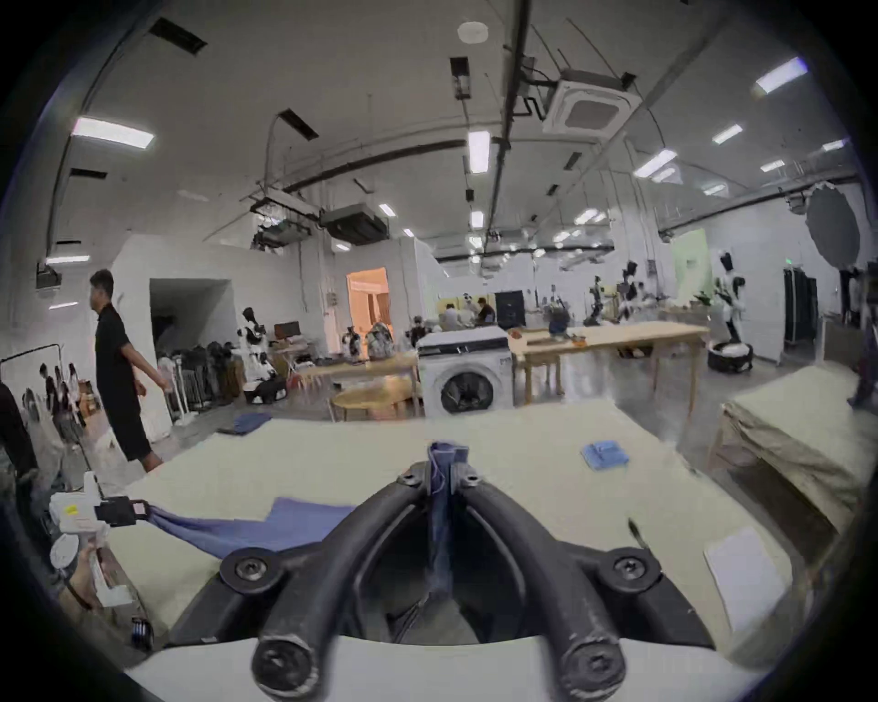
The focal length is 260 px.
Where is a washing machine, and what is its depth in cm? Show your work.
Position in the image: (464, 366)
Edge pixels: (420, 377), (512, 366)
Size in the image = sqrt((512 - 420)^2 + (377 - 366)^2) = 93 px
Real size ≈ 59.5 cm
Distance = focal length * real size / size in the image = 260 * 59.5 / 93 = 166.3 cm
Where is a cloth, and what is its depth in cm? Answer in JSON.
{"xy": [602, 454], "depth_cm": 63.1}
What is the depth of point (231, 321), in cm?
419.8
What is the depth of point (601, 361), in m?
3.819
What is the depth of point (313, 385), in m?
4.554
